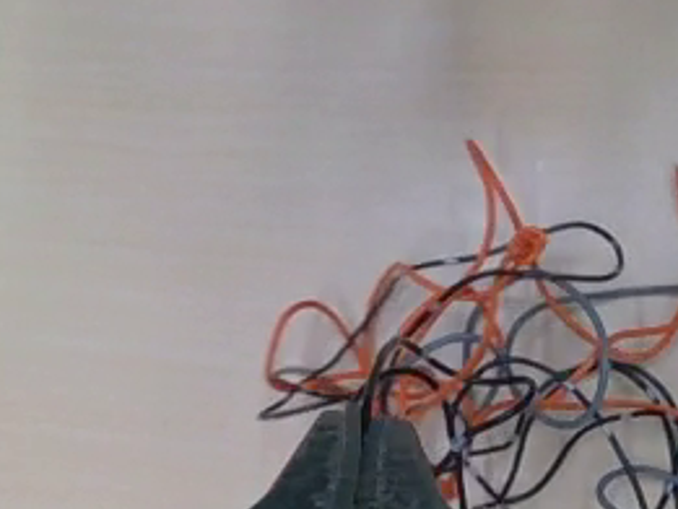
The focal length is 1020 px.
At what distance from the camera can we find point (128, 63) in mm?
297

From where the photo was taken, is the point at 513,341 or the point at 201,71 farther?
the point at 201,71

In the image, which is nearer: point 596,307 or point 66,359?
point 596,307

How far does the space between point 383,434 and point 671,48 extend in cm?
16.3

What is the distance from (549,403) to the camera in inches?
9.71

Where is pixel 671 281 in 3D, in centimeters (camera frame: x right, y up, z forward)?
(8.1, -0.7, 24.3)

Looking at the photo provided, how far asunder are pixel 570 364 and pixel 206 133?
0.387ft

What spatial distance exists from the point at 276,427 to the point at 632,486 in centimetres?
9.2

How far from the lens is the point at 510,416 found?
0.249 meters

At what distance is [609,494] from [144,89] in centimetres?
16.8

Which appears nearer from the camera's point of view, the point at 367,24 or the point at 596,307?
the point at 596,307

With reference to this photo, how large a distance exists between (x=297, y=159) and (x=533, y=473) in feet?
0.341

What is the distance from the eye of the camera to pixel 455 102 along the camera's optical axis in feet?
0.876

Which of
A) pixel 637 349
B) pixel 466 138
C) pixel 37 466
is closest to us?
pixel 637 349

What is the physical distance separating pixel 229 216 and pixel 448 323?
6.7 centimetres

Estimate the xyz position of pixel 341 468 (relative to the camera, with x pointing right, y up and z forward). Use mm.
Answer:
(0, -25, 116)

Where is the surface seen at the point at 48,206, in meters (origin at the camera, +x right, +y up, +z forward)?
(-0.083, 0.013, 0.297)

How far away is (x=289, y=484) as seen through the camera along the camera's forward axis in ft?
0.367

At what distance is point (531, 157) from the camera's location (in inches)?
10.18

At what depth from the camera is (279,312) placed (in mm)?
272

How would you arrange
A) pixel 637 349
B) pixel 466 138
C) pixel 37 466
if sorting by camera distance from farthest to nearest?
pixel 37 466, pixel 466 138, pixel 637 349

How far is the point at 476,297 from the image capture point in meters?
0.256

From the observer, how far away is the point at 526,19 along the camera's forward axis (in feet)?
0.869
